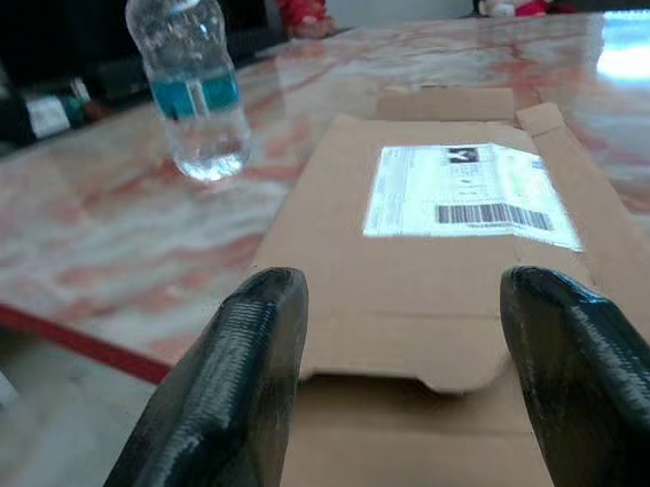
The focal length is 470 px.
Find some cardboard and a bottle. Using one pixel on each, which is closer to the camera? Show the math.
Cardboard: at (459, 271), depth ≈ 16.8 cm
Bottle: at (188, 84), depth ≈ 27.8 cm
Compare the depths: 16.8 < 27.8
Closer to the camera: cardboard
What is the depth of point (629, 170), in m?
0.256
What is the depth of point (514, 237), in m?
0.184
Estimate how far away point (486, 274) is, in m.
0.165
